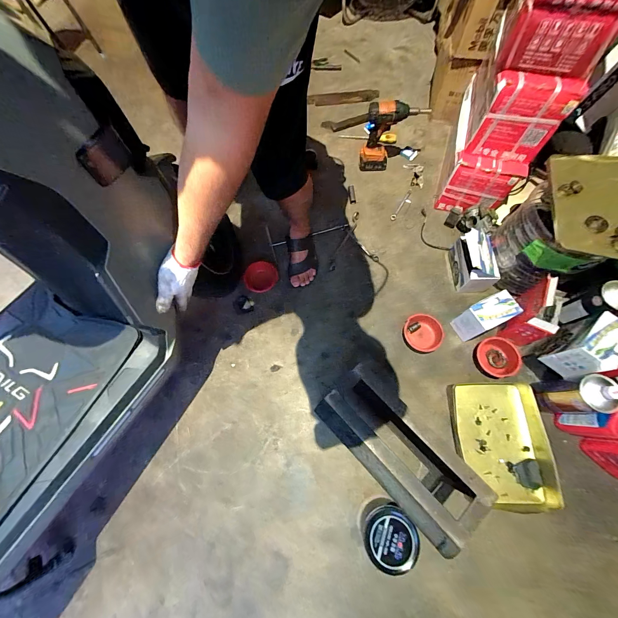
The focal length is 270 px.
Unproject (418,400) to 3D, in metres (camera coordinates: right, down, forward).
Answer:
(0.334, 0.279, 0.831)

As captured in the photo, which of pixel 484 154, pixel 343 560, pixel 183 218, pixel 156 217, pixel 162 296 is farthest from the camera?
pixel 484 154

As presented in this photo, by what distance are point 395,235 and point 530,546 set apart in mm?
1038

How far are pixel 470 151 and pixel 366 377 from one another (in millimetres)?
813

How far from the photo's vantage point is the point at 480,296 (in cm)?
97.9

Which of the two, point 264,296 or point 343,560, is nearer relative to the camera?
point 343,560

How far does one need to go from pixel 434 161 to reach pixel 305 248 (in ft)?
2.415

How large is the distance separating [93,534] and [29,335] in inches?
23.54

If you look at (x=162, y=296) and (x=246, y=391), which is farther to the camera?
(x=246, y=391)

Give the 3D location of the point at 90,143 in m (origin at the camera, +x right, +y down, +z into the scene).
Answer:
(-0.246, -0.186, 0.307)

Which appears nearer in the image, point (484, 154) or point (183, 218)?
point (183, 218)

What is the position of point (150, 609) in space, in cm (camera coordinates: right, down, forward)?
(-40.9, 77.4, 70.4)

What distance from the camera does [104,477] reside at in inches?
30.82

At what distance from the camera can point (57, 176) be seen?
29.1 centimetres

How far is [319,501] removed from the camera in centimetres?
76.8

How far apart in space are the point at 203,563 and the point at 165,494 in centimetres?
20.6

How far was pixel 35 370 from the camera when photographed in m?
0.556

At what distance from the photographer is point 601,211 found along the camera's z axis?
2.479 feet

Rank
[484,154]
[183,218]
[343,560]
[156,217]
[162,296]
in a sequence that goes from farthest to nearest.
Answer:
1. [484,154]
2. [343,560]
3. [162,296]
4. [156,217]
5. [183,218]

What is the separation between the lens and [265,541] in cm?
74.4

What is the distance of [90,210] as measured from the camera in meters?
0.332

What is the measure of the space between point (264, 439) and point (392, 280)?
687 mm

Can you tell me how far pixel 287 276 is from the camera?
1.006 m
